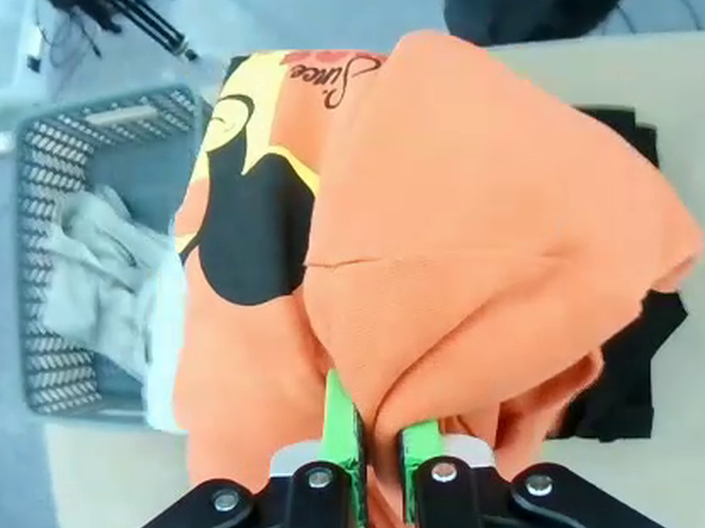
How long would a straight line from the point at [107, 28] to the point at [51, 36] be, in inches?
11.5in.
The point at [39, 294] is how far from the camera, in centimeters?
58.0cm.
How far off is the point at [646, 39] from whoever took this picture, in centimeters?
54.2cm.
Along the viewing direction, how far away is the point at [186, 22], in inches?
65.0in.
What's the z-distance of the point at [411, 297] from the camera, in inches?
5.1in.
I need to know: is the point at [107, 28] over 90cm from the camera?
Yes.
